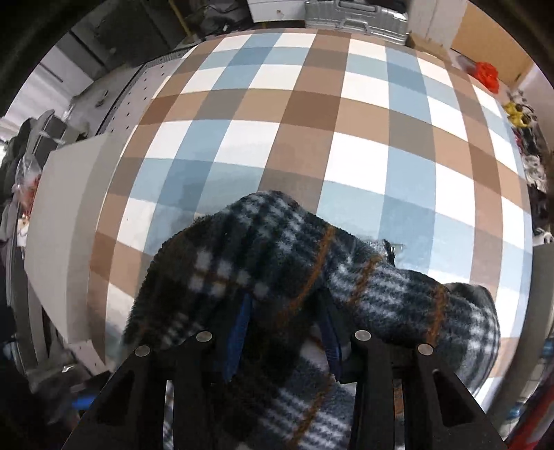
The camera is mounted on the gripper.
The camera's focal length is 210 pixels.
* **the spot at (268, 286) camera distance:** 133 millimeters.
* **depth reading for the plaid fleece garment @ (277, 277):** 134 millimeters.
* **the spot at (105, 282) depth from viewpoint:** 179 millimeters.
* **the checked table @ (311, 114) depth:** 178 millimeters.
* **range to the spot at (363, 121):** 170 millimeters.
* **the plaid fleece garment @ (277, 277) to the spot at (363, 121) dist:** 160 millimeters.
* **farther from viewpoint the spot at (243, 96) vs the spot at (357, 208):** The spot at (243, 96).
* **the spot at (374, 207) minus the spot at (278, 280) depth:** 23 millimeters.
